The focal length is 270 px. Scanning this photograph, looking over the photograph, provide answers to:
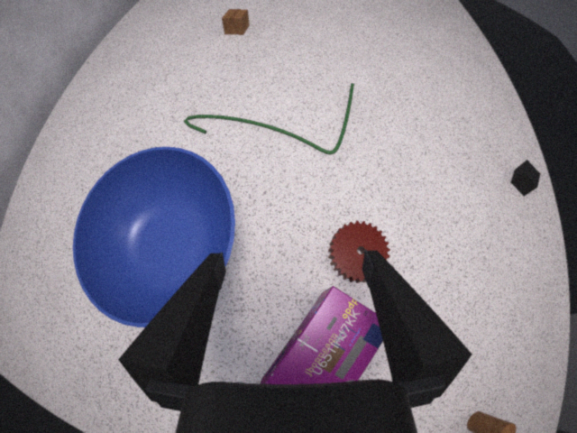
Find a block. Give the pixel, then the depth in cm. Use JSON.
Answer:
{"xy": [526, 178], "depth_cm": 24.4}

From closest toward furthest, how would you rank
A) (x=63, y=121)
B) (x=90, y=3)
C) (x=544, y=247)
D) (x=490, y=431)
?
1. (x=490, y=431)
2. (x=544, y=247)
3. (x=63, y=121)
4. (x=90, y=3)

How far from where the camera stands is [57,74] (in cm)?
32.1

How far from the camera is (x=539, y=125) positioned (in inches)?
58.36

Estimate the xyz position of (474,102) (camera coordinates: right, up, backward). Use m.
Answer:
(0.275, 0.168, -0.315)

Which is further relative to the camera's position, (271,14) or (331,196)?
(271,14)

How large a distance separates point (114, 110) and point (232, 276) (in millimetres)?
280

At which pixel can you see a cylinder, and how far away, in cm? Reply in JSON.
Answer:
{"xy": [489, 424], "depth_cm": 14.7}

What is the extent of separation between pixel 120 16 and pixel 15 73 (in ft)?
1.040

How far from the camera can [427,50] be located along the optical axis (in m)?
0.353

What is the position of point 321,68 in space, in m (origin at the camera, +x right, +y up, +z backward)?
(0.043, 0.195, -0.322)

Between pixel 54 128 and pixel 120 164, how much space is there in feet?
0.787

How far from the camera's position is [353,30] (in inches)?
14.24

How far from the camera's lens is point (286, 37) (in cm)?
34.8

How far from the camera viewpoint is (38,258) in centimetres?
22.7

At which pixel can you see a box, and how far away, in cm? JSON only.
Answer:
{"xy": [328, 343], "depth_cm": 15.7}

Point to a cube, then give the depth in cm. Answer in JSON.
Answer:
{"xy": [235, 22], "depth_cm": 32.9}

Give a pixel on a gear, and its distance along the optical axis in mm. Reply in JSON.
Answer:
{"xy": [349, 245], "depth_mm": 226}

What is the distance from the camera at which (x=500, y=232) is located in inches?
9.65

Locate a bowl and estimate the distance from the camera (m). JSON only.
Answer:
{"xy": [150, 231], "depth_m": 0.238}

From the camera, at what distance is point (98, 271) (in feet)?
0.642

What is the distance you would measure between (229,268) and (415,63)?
38.0cm

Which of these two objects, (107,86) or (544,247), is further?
(107,86)
